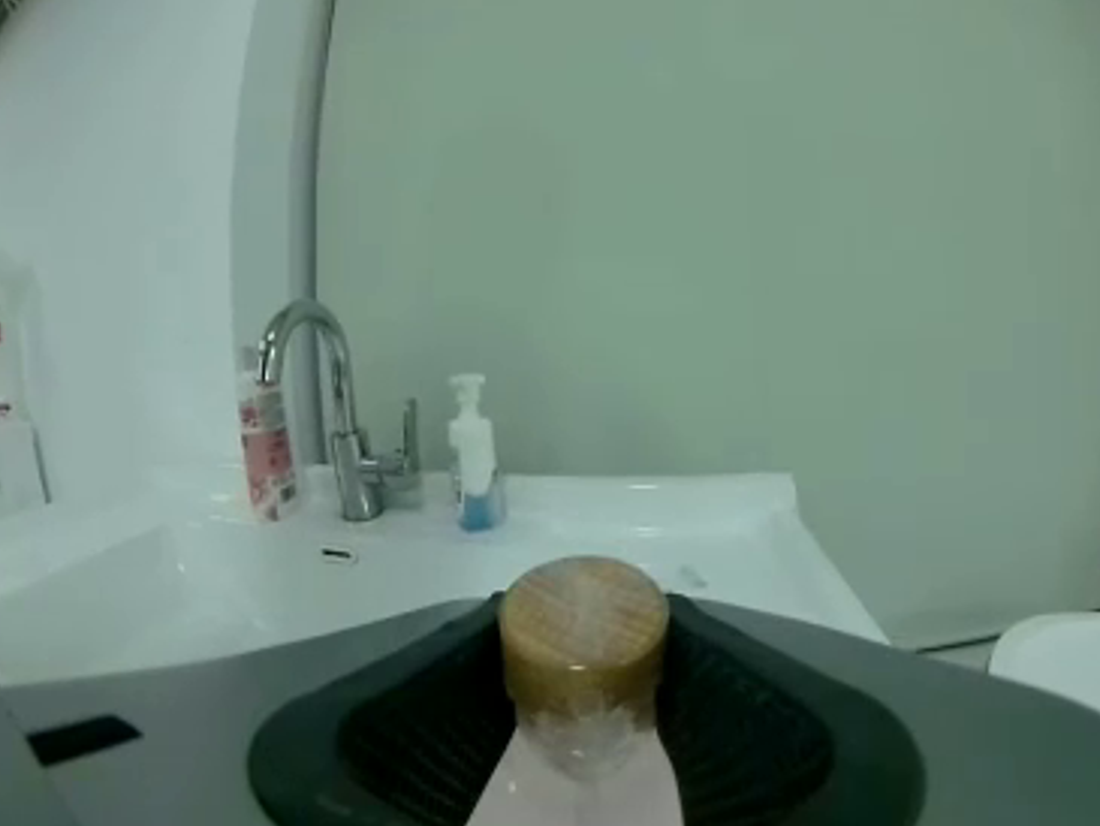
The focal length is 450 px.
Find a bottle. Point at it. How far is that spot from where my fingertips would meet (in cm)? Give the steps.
Where the fingertips would meet: pixel (554, 583), depth: about 10.7 cm
Bottle: pixel (474, 453), depth: about 46.3 cm
Ahead = object depth - fingertip depth = 46.3 - 10.7 = 35.6 cm
Right of the fingertips: about -10.5 cm
Down from the fingertips: about 3.5 cm
Total distance = sqrt(ahead^2 + right^2 + down^2) = sqrt(35.6^2 + (-10.5)^2 + 3.5^2) = 37.3 cm
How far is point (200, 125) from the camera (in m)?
0.57
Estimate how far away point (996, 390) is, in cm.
54.5
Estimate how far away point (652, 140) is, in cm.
61.1
